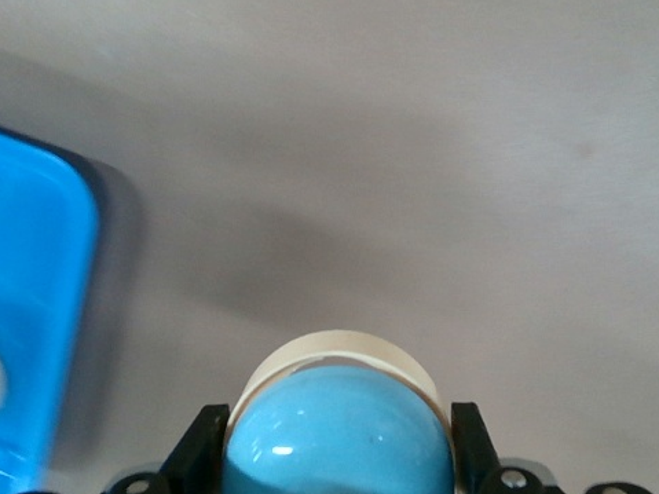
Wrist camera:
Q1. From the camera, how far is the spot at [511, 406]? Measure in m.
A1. 0.317 meters

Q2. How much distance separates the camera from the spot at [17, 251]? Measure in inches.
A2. 14.1 inches

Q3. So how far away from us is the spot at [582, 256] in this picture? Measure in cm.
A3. 29.0 centimeters

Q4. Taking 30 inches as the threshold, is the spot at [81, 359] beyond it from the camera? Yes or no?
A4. no

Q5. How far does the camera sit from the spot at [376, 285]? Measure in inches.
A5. 12.5 inches

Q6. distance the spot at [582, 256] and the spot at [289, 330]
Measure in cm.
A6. 17.9 centimeters

